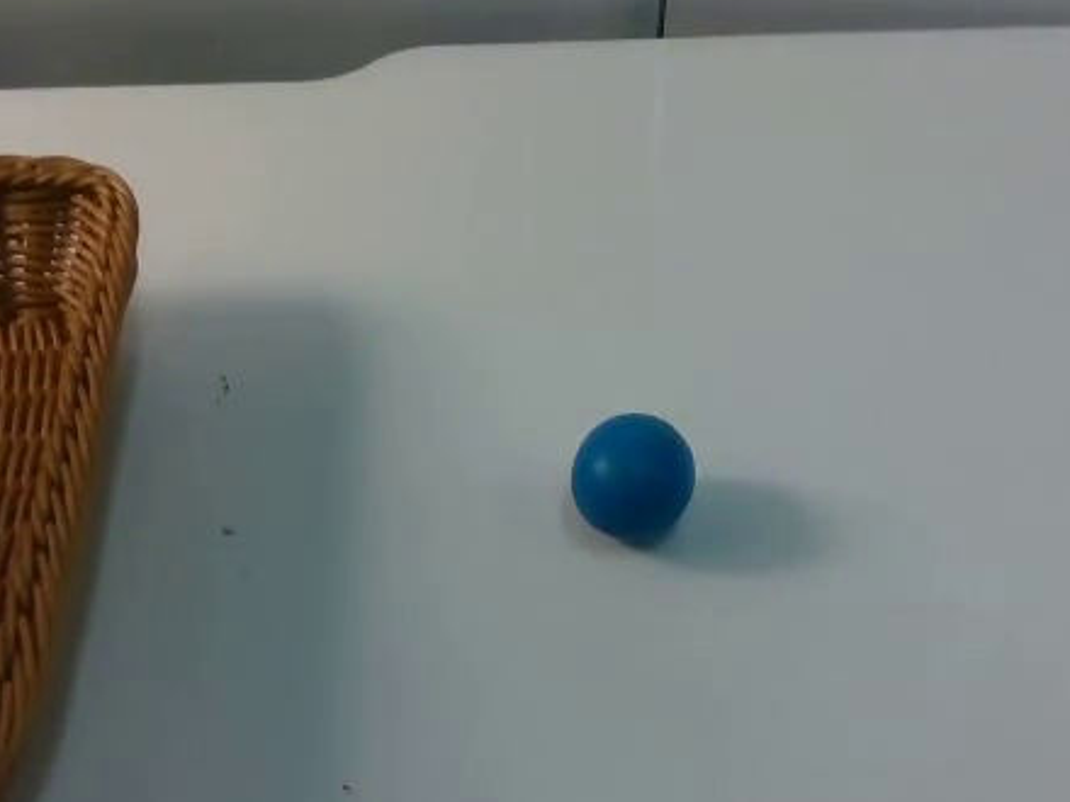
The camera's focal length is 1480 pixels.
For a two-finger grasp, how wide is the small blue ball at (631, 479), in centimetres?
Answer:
4.0
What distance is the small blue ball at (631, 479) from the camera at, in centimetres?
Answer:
48.5
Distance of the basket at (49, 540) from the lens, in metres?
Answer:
0.443
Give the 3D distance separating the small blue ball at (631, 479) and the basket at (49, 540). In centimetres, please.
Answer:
18.5
